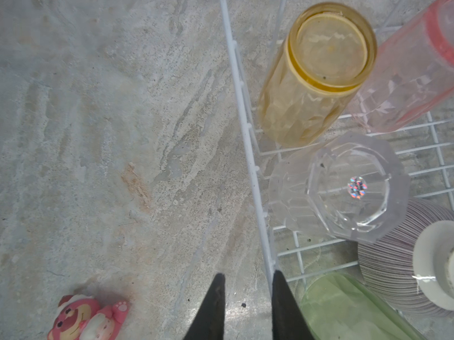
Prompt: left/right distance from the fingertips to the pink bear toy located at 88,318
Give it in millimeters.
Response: Left: 143 mm

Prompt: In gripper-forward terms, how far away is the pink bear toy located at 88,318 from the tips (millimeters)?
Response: 43 mm

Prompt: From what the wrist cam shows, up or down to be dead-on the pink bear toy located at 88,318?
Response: Down

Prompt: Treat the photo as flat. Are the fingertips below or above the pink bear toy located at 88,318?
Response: Above

